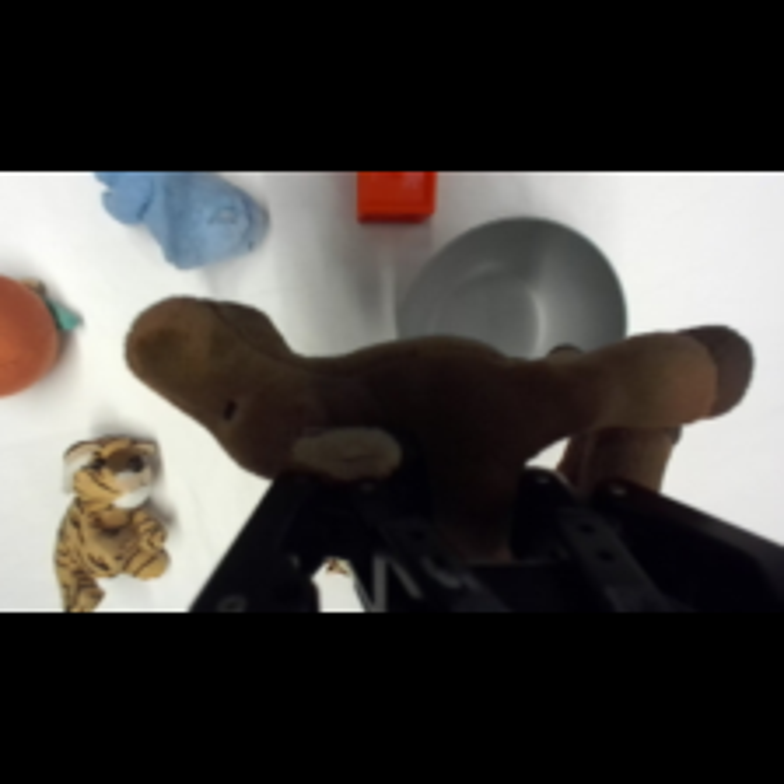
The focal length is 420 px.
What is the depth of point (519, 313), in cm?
37.0
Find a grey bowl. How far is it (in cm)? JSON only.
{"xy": [523, 288], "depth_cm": 36.4}
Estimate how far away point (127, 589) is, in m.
0.42
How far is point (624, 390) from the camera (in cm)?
11.7
